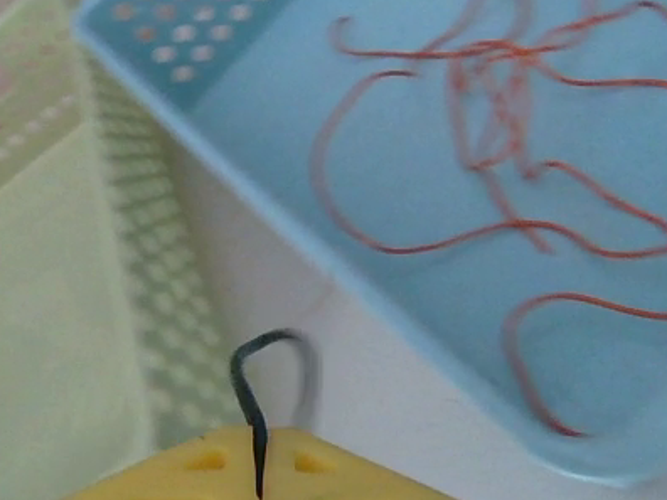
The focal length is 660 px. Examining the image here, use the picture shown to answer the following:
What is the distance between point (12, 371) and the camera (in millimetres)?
327

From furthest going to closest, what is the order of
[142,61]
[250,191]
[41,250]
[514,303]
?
[41,250], [142,61], [514,303], [250,191]

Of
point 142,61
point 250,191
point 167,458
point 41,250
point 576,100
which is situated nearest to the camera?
point 167,458

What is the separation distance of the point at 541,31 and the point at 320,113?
9.9 centimetres

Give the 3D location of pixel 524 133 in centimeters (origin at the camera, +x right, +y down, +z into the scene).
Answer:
(7.1, -4.4, 25.5)

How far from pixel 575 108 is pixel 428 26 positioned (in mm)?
83

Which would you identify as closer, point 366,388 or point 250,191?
point 250,191

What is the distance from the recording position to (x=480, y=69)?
27.6 centimetres

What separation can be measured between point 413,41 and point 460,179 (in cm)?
7.9

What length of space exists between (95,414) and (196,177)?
0.409 ft

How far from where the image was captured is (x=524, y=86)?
264 mm

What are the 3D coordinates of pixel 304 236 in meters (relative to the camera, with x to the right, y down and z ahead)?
(-0.008, -0.004, 0.179)

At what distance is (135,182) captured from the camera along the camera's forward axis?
0.856ft

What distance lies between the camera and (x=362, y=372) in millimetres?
246

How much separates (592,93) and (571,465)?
16.3 centimetres

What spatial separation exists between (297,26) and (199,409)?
0.700 feet

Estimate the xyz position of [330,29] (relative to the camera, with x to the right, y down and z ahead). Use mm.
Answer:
(-2, -110, 327)

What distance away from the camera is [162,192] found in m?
0.29

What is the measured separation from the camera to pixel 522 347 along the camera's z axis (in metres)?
0.22

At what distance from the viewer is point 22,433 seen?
0.998ft

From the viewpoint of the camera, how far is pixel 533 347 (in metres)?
0.22

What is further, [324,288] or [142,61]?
[142,61]

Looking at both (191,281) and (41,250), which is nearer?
(191,281)
